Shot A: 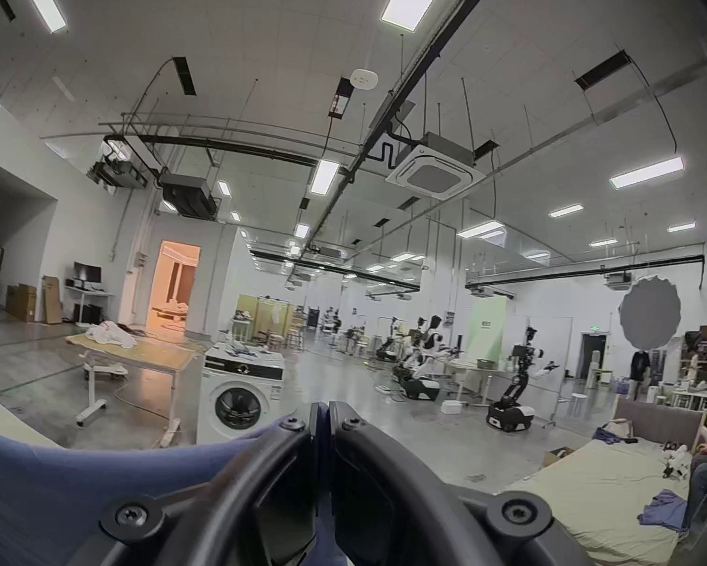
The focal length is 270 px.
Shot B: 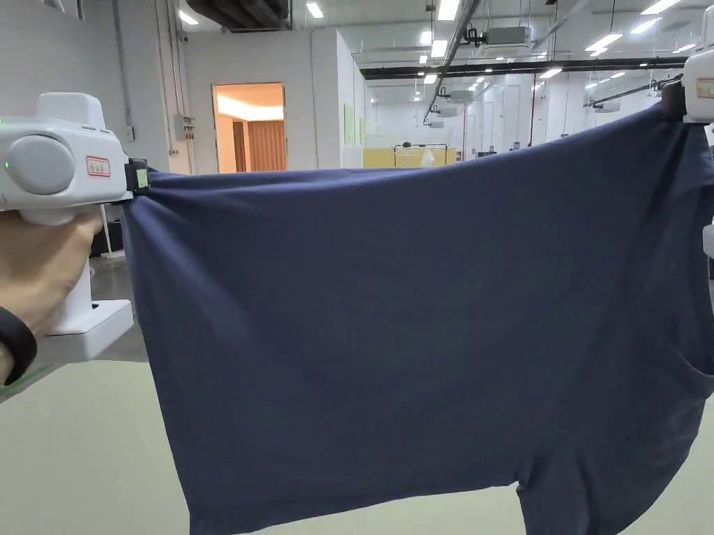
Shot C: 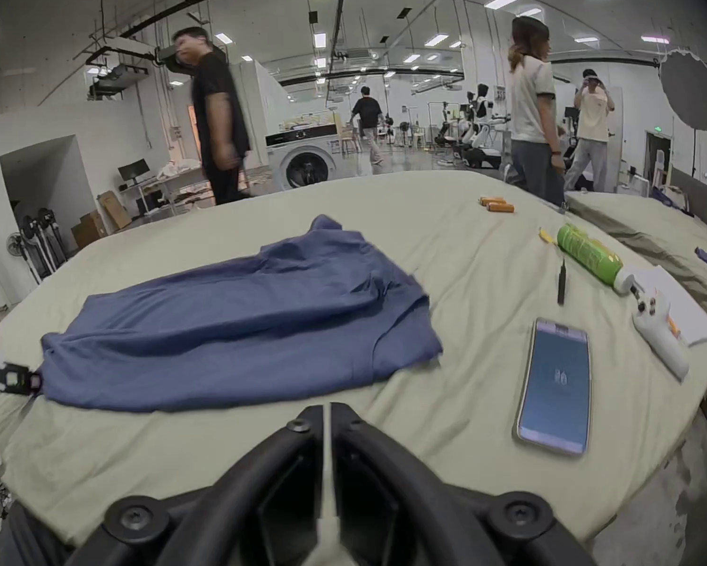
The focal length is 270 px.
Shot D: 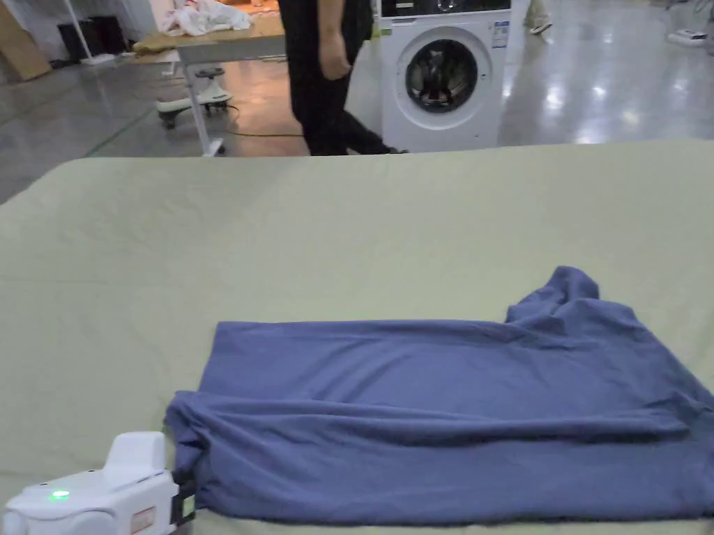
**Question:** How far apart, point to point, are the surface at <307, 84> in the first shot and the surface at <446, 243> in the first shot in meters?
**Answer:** 5.45

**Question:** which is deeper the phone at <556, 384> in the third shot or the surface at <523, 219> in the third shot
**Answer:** surface at <523, 219> in the third shot

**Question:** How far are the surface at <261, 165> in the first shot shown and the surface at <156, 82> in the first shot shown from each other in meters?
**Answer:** 4.03

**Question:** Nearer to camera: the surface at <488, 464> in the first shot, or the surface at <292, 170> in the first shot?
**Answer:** surface at <488, 464> in the first shot

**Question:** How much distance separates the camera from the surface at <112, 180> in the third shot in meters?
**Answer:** 3.93

